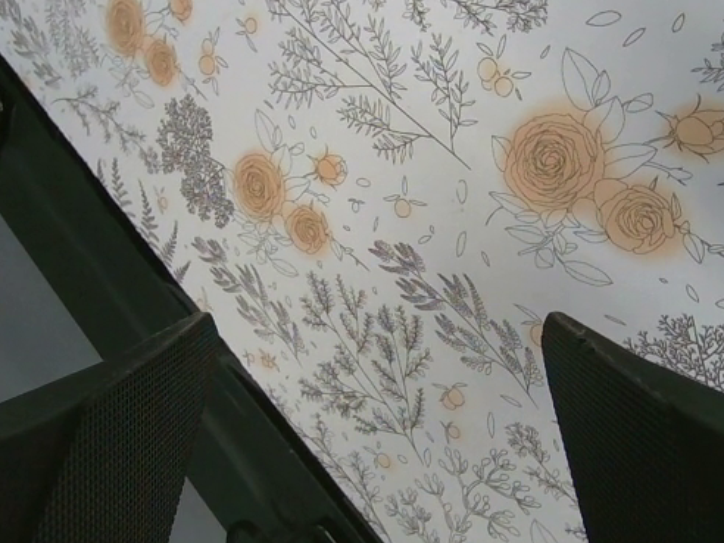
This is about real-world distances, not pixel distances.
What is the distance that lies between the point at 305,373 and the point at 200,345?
0.22 meters

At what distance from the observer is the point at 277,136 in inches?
12.54

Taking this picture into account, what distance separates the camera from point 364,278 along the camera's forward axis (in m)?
0.31

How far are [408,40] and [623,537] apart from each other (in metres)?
0.22

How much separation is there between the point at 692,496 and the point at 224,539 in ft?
1.46

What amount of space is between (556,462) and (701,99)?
0.559ft

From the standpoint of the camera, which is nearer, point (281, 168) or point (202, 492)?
point (281, 168)

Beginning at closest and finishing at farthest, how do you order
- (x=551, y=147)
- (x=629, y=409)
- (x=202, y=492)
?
(x=629, y=409) < (x=551, y=147) < (x=202, y=492)

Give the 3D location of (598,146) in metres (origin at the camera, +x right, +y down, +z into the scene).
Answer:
(0.094, -0.050, 0.224)

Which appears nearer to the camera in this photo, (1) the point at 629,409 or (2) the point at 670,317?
(1) the point at 629,409

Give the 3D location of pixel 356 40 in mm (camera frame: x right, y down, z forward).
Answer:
(-3, -111, 274)

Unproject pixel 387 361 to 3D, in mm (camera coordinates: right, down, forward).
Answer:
(14, 48, 315)

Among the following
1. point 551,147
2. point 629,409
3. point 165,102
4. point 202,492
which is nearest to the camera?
point 629,409

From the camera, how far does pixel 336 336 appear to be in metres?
0.33

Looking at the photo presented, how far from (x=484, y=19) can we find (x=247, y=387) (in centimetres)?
27.0

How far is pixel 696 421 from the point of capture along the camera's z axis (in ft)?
0.26

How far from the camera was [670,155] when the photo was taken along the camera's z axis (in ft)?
0.69

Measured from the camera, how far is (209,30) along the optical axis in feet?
1.07

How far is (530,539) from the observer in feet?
0.95

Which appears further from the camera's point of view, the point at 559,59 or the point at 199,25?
the point at 199,25

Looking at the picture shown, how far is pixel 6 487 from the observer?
70mm

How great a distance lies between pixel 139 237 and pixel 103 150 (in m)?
0.07

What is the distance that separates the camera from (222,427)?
1.372ft
